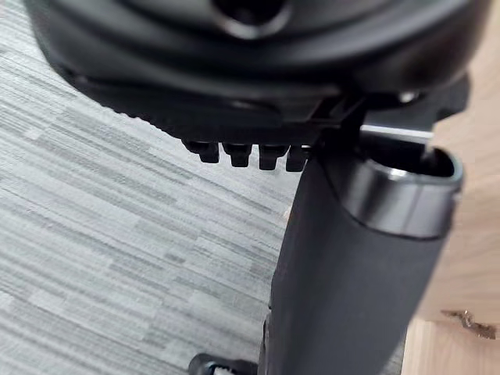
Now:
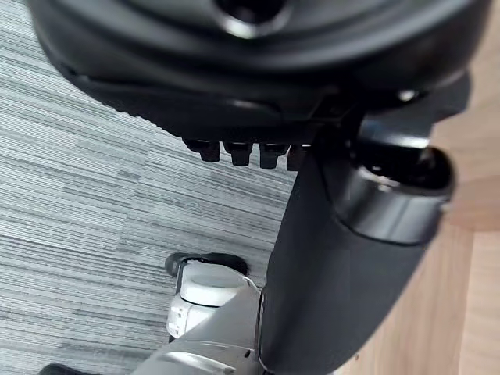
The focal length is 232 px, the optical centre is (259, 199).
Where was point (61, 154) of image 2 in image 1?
[119, 231]
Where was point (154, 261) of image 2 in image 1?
[177, 360]
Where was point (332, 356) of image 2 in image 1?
on the gripper
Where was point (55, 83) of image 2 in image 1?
[131, 169]
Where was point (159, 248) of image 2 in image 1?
[186, 344]
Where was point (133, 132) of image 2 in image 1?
[188, 217]
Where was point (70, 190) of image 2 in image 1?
[117, 267]
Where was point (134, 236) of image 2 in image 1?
[164, 326]
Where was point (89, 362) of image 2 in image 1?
out of view
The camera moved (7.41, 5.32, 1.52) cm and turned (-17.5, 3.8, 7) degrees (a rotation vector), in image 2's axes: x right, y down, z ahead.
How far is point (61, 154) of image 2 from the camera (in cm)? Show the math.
In image 1: (119, 231)
Lens distortion: small
With the camera's turn undone = (119, 231) rotated by (17.5, -3.8, -7) degrees = (99, 178)
Shift in x = 99 - 61 = 38 px
Pixels from centre = 99 - 259 = -160 px
Depth = (focal length × move right - pixels from centre × move ahead) / shift = (232 × 7.41 - (-160) × 1.52) / 38 = (1719.12 - (-243.2)) / 38 = 1962.32 / 38 = 51.6 cm
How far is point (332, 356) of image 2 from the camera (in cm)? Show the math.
In image 1: it moves with the camera, so can't triangulate
Depth by eye ≈ 6.2 cm
